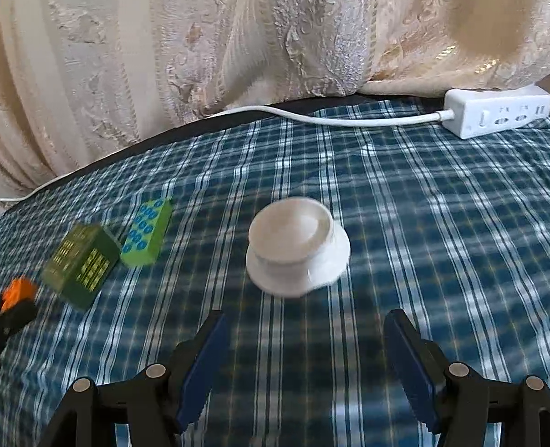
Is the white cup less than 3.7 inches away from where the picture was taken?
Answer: no
